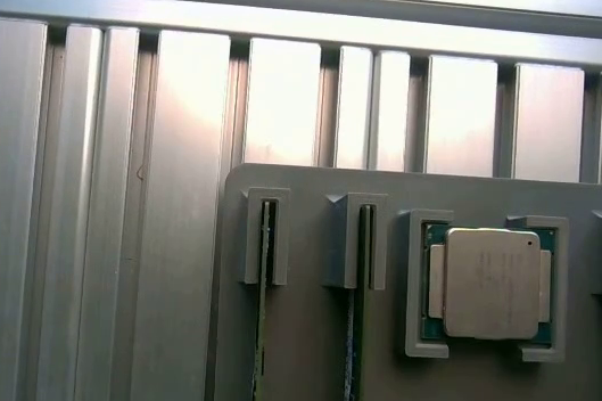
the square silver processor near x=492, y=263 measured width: 3.8cm.
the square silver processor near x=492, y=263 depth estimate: 17.3cm.
